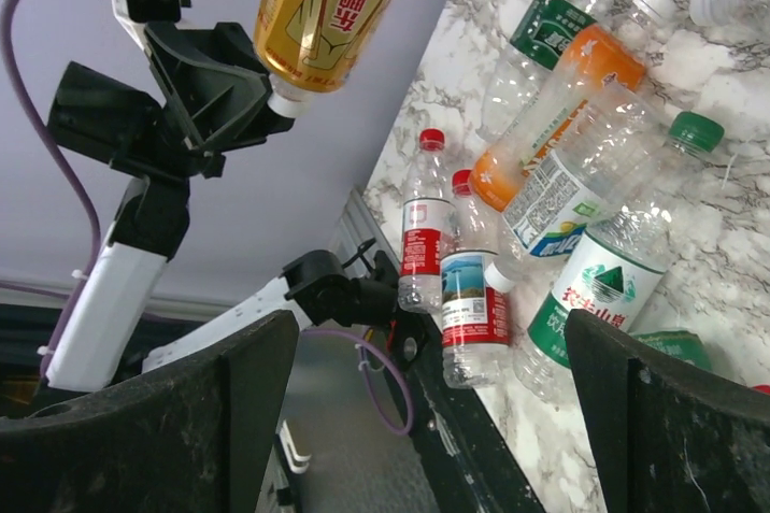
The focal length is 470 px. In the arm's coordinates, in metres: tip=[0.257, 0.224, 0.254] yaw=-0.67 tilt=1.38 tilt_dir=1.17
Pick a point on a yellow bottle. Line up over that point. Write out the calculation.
Yellow bottle: pixel (314, 29)
Going straight down, the gripper lands at: (754, 368)
Gap right in the picture ≈ -0.085 m
Gap up in the picture ≈ 0.184 m
Picture right, in the arm's axes = (cos(yaw), sin(yaw)) = (cos(-0.67), sin(-0.67)) = (0.784, -0.621)
Picture up, in the arm's axes = (-sin(yaw), cos(yaw)) = (0.621, 0.784)
Move = gap right · picture right + gap up · picture up = -0.085 · (0.784, -0.621) + 0.184 · (0.621, 0.784) = (0.048, 0.197) m
New position = tip + move = (0.257, 0.224) + (0.048, 0.197) = (0.305, 0.421) m
Length of the move = √(0.048² + 0.197²) = 0.203 m
Lined up before moving (within 0.02 m)? 0.203 ≥ 0.02, so no
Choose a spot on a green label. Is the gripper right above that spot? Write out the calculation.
Green label: pixel (545, 329)
Going straight down, the gripper lands at: (754, 368)
Gap right in the picture ≈ -0.109 m
Gap up in the picture ≈ 0.036 m
Picture right, in the arm's axes = (cos(yaw), sin(yaw)) = (cos(-0.67), sin(-0.67)) = (0.784, -0.621)
Picture up, in the arm's axes = (-sin(yaw), cos(yaw)) = (0.621, 0.784)
Move = gap right · picture right + gap up · picture up = -0.109 · (0.784, -0.621) + 0.036 · (0.621, 0.784) = (-0.063, 0.096) m
New position = tip + move = (0.257, 0.224) + (-0.063, 0.096) = (0.194, 0.320) m
Length of the move = √((-0.063)² + 0.096²) = 0.115 m
Lined up (within 0.02 m)? 0.115 ≥ 0.02, so no
